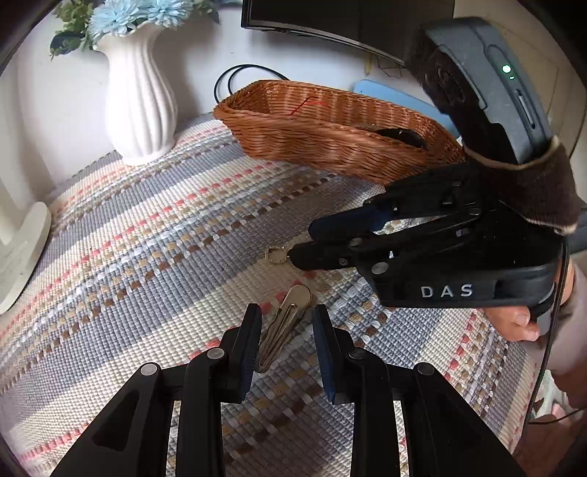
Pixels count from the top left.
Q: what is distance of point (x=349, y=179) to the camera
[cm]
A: Point (x=349, y=179) sits about 22.5 centimetres away.
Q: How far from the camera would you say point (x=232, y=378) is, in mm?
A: Looks like 68 millimetres.
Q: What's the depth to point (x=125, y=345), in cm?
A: About 10.6 centimetres.
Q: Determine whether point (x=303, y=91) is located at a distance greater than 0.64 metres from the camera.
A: No.
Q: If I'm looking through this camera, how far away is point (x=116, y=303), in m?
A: Maybe 0.121 metres.
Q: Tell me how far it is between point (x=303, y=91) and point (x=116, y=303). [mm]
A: Around 352 millimetres, point to point.
